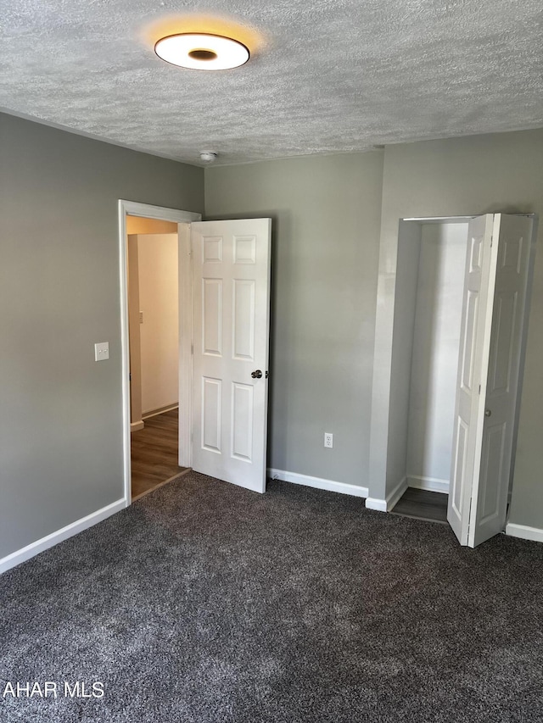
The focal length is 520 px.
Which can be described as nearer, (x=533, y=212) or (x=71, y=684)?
(x=71, y=684)

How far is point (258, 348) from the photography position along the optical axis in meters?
3.88

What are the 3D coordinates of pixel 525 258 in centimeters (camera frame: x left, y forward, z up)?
(-151, 308, 61)

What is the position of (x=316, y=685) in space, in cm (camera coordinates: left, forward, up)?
(-19, 212, -132)

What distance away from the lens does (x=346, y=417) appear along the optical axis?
3.91 metres

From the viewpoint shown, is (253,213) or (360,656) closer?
(360,656)

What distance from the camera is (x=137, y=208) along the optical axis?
11.8 feet

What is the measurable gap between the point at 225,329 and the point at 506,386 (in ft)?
6.67

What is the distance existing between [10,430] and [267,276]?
6.41 ft

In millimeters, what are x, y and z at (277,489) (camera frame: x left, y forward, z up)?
(-43, 4070, -1003)

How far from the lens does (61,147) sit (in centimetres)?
302

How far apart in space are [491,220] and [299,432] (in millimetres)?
2095

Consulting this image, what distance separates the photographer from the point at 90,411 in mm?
3385

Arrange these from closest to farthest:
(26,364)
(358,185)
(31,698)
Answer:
1. (31,698)
2. (26,364)
3. (358,185)

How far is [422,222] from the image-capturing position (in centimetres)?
366

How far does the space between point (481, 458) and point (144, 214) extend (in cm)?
276

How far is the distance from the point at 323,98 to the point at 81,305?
1.87 meters

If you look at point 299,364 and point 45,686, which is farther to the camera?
point 299,364

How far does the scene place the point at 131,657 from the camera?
2.27 metres

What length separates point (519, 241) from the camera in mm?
2996

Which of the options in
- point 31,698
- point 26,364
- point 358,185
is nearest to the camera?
point 31,698

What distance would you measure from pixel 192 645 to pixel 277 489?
5.89 ft

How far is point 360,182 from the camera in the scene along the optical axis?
363cm
